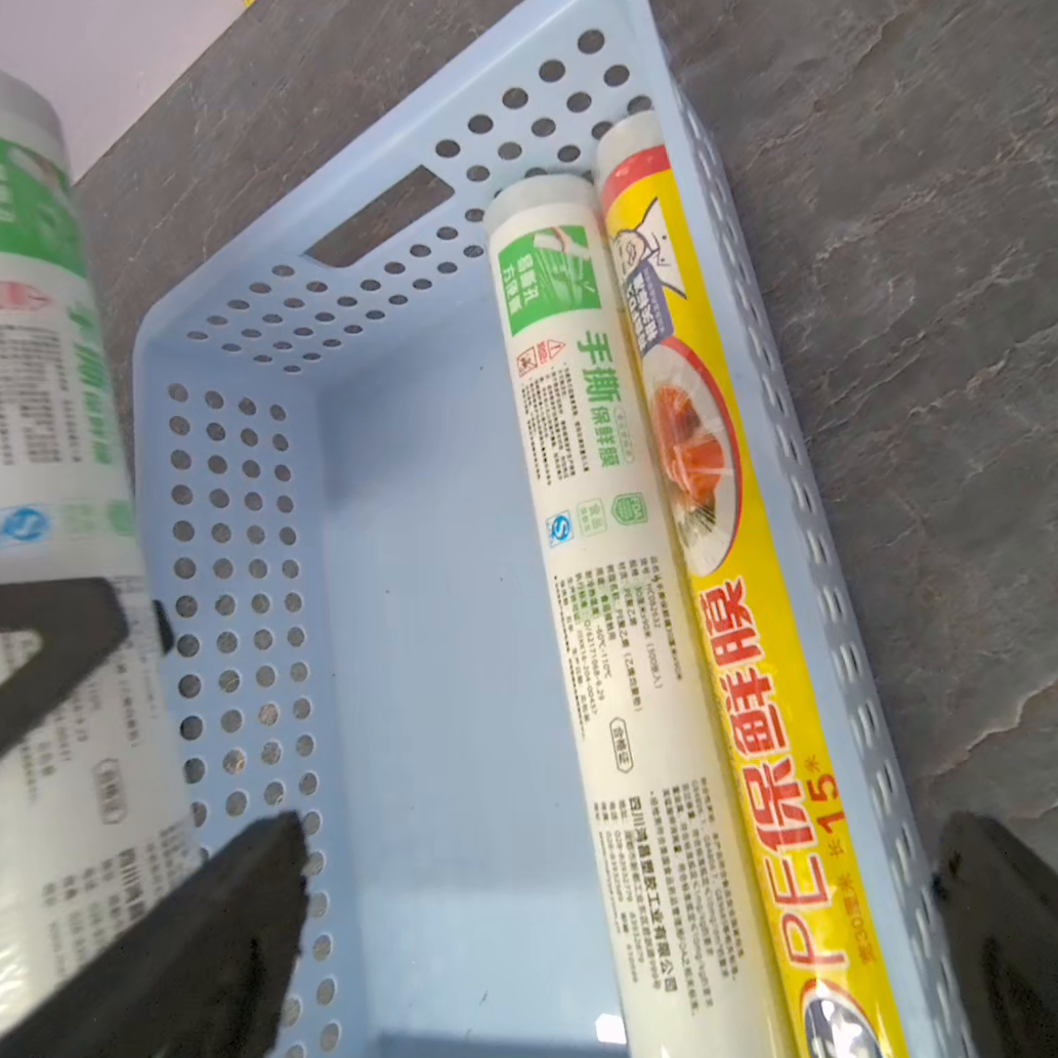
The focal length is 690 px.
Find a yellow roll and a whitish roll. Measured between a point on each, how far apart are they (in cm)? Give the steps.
Yellow roll: pixel (745, 672), depth ≈ 18.8 cm
Whitish roll: pixel (605, 567), depth ≈ 20.7 cm
Difference in the image plane ≈ 4.5 cm
Depth difference = 20.7 − 18.8 = 1.9 cm
Total distance = √(difference in the image plane² + depth difference²) = √(4.5² + 1.9²) = 4.9 cm
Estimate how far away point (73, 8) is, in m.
0.448
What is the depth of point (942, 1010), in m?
0.136
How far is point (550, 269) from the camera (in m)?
0.232
